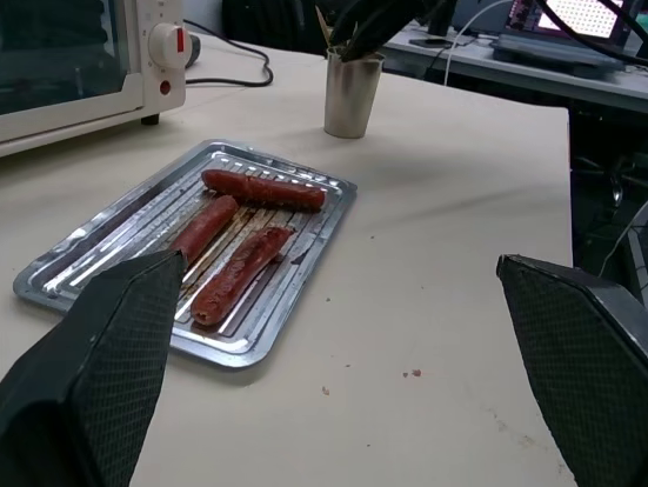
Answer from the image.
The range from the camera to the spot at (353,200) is 36.9 centimetres.
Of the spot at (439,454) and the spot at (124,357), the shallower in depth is the spot at (124,357).
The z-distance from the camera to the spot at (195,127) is 46.3 centimetres.
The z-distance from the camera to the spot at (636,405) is 6.4 centimetres.
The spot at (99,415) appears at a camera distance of 6.2 centimetres.
